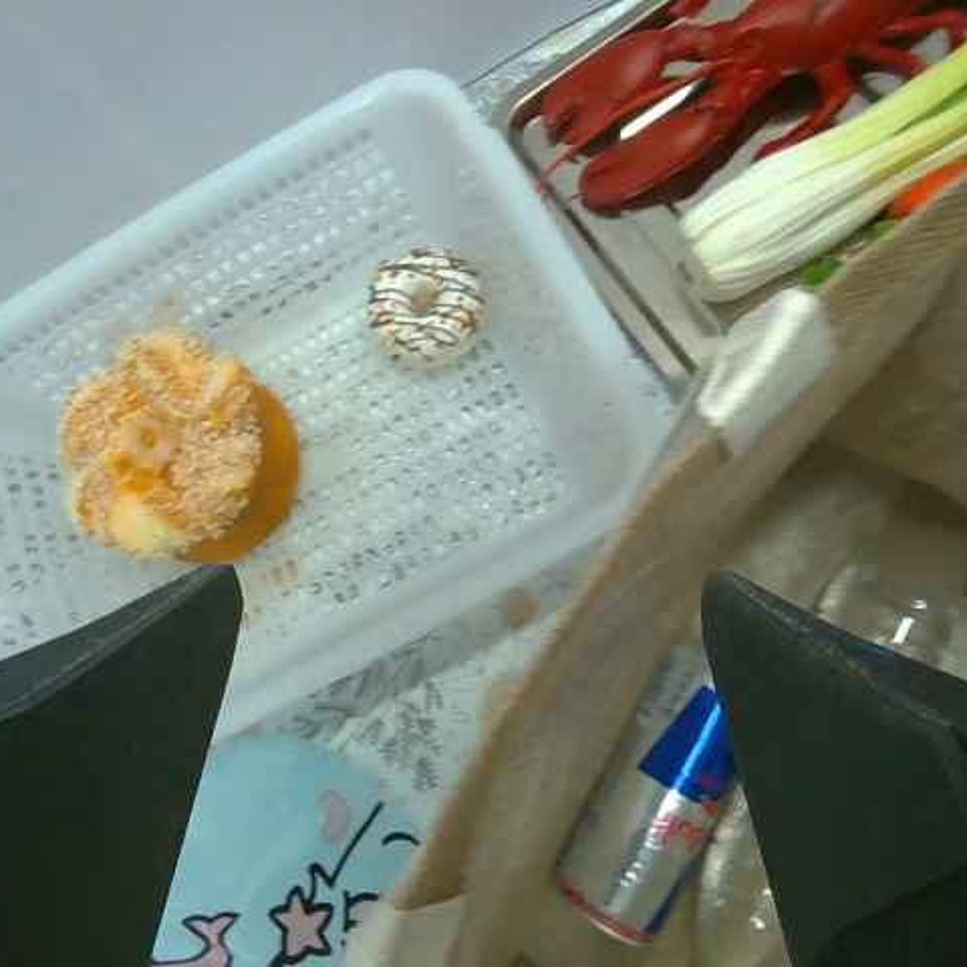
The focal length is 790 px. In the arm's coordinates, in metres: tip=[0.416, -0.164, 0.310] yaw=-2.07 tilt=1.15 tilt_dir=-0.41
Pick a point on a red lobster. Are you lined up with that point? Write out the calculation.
Red lobster: pixel (736, 81)
Spot straight below the gripper: (581, 665)
Gap right in the picture ≈ 0.100 m
Gap up in the picture ≈ 0.319 m
Picture right, in the arm's axes = (cos(yaw), sin(yaw)) = (cos(-2.07), sin(-2.07)) = (-0.479, -0.878)
Picture up, in the arm's axes = (-sin(yaw), cos(yaw)) = (0.878, -0.479)
Move = gap right · picture right + gap up · picture up = 0.100 · (-0.479, -0.878) + 0.319 · (0.878, -0.479) = (0.232, -0.241) m
New position = tip + move = (0.416, -0.164) + (0.232, -0.241) = (0.648, -0.405) m
Length of the move = √(0.232² + (-0.241)²) = 0.335 m
Lined up (within 0.02 m)? 0.335 ≥ 0.02, so no
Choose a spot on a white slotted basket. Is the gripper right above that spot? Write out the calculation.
White slotted basket: pixel (452, 466)
Spot straight below the gripper: (581, 665)
Gap right in the picture ≈ -0.071 m
Gap up in the picture ≈ 0.113 m
Picture right, in the arm's axes = (cos(yaw), sin(yaw)) = (cos(-2.07), sin(-2.07)) = (-0.479, -0.878)
Picture up, in the arm's axes = (-sin(yaw), cos(yaw)) = (0.878, -0.479)
Move = gap right · picture right + gap up · picture up = -0.071 · (-0.479, -0.878) + 0.113 · (0.878, -0.479) = (0.133, 0.008) m
New position = tip + move = (0.416, -0.164) + (0.133, 0.008) = (0.549, -0.156) m
Length of the move = √(0.133² + 0.008²) = 0.133 m
Lined up (within 0.02 m)? 0.133 ≥ 0.02, so no
